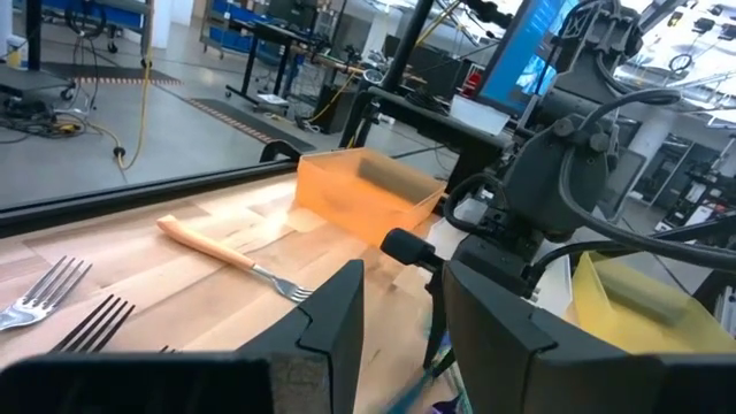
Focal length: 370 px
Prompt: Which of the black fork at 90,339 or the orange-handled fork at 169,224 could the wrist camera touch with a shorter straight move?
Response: The black fork

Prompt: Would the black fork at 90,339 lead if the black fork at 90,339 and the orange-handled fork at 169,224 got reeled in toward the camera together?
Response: Yes

